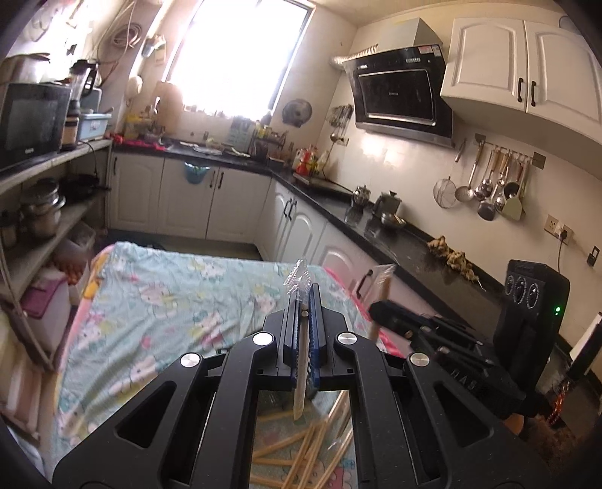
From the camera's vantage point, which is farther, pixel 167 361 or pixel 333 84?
pixel 333 84

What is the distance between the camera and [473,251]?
2.990 ft

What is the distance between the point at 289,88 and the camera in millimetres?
1912

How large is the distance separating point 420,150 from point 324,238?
0.833 meters

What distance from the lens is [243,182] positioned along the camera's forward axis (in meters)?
1.641

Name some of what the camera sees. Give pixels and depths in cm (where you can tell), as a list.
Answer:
- black counter [395, 234]
- light blue cartoon-print cloth [169, 300]: 46.8 cm

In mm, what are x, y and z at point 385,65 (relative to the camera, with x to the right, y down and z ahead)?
(520, -1066, 1054)

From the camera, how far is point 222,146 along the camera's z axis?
1.785 meters

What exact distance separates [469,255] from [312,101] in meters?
1.977

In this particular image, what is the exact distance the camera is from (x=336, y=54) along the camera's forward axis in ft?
6.162

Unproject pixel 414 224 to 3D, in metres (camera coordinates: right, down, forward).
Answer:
(0.668, -0.091, 1.251)

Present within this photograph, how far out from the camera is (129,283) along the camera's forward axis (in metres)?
0.451

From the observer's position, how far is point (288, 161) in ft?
6.883

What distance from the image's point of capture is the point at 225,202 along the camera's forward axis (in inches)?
65.27

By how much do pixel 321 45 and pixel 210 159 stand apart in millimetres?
1731

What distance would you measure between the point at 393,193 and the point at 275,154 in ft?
4.019

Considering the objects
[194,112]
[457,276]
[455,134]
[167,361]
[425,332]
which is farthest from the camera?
[194,112]

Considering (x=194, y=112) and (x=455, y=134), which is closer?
(x=455, y=134)
